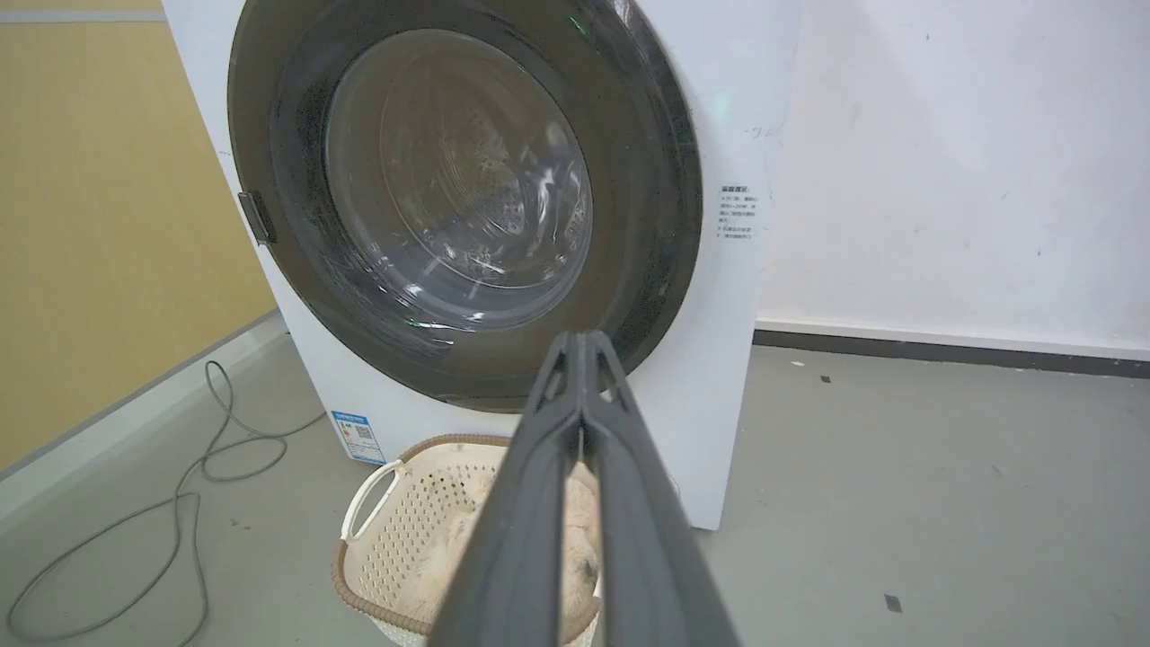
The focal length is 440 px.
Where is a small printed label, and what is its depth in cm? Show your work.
Pixel: (737, 199)
Edge pixels: (735, 240), (740, 184)
Apparent size = sqrt((740 - 735)^2 + (240 - 184)^2) = 56 px
True size: about 4.8 cm
Depth = focal length * true size / apparent size = 440 * 4.8 / 56 = 37.7 cm
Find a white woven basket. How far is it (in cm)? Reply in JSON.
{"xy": [445, 461], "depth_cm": 62.2}
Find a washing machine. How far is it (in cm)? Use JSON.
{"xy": [497, 155], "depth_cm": 45.8}
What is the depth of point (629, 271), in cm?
40.3
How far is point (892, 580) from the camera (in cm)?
55.1
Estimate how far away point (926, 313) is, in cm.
86.6
